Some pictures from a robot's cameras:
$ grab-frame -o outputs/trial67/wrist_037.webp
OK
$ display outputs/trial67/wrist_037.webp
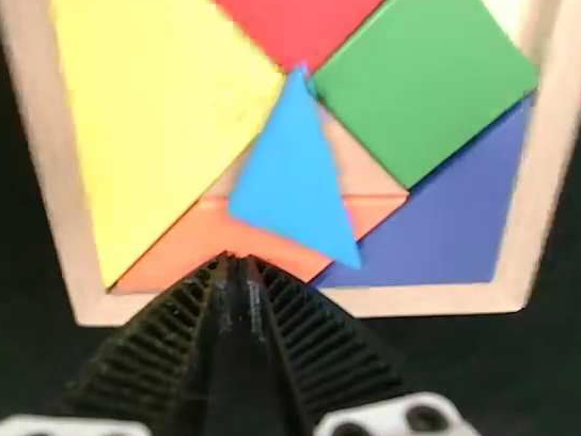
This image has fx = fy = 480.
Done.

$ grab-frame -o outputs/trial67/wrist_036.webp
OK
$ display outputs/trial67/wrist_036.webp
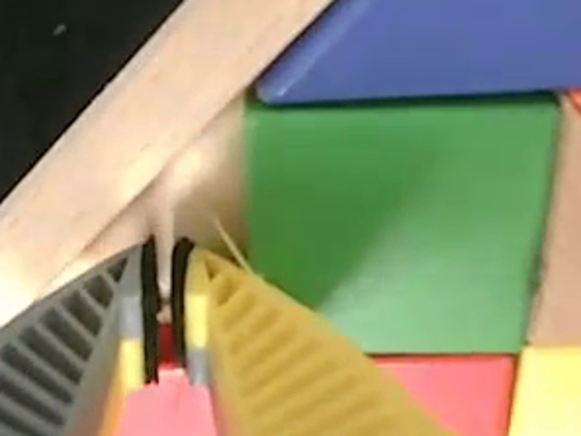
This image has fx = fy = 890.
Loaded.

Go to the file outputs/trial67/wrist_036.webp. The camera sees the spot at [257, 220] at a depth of 12.7 centimeters.
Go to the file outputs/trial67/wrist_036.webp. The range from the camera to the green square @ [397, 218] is 12.7 centimeters.
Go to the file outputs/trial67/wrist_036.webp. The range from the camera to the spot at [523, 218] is 12.8 centimeters.
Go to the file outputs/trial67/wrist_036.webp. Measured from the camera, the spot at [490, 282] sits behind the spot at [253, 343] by 2.8 centimeters.
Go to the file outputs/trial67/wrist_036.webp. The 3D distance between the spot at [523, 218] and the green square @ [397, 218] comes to 1.7 centimeters.
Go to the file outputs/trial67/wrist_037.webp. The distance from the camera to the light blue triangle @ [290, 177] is 10.9 centimeters.
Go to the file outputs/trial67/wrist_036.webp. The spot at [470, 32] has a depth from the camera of 11.3 centimeters.
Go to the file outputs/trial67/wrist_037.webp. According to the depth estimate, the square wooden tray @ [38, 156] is 10.7 centimeters from the camera.
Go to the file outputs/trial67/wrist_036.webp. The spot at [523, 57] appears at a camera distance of 11.5 centimeters.
